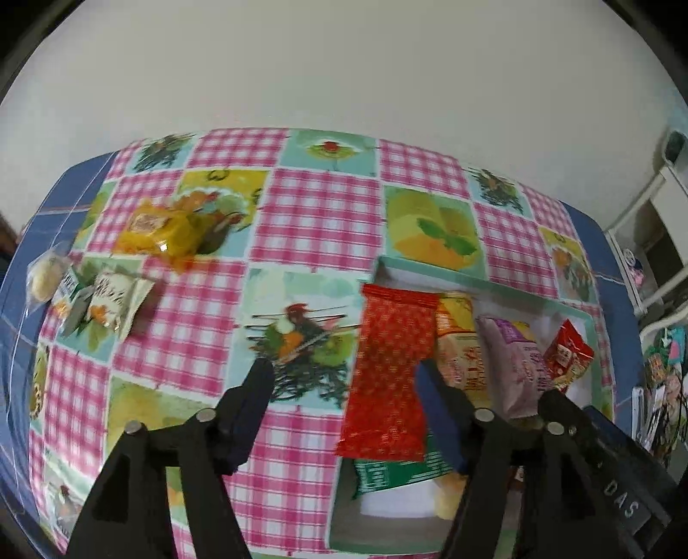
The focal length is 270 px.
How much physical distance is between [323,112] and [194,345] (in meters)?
0.318

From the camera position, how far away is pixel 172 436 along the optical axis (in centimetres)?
6.4

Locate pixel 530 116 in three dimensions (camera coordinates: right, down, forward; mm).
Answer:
(274, -260, 243)

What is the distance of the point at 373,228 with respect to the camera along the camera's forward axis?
26.0 centimetres

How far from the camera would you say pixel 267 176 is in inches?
10.75

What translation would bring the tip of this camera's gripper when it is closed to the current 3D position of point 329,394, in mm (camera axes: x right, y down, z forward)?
(-10, 42, 64)

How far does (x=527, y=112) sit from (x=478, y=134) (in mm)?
93

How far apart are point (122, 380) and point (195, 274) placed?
0.127 m

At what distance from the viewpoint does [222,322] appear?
209mm

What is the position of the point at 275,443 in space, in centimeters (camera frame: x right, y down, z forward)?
(-5.0, 11.2, 17.2)

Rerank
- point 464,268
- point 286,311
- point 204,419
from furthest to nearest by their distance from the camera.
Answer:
1. point 464,268
2. point 286,311
3. point 204,419

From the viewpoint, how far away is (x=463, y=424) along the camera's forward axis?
0.236 feet

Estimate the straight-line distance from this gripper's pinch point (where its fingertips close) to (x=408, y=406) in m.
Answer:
0.064

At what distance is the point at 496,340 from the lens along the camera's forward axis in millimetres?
193

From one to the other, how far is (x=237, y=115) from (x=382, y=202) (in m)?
0.244

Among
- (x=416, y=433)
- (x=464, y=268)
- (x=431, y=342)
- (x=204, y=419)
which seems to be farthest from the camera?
(x=464, y=268)

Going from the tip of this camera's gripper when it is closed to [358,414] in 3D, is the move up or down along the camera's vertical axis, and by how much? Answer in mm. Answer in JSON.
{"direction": "down", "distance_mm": 40}

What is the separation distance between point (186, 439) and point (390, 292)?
0.157m

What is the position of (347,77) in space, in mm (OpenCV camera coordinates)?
(6, -270, 245)

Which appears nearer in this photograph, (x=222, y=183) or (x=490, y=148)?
(x=222, y=183)

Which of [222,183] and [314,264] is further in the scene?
[222,183]

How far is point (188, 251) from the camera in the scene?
0.706ft

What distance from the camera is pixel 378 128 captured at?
1.014 feet

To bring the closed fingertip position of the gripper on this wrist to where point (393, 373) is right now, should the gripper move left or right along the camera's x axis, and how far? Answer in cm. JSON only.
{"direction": "right", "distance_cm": 3.4}

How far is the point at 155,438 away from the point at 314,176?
0.286 meters

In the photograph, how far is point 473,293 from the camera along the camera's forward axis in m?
0.231
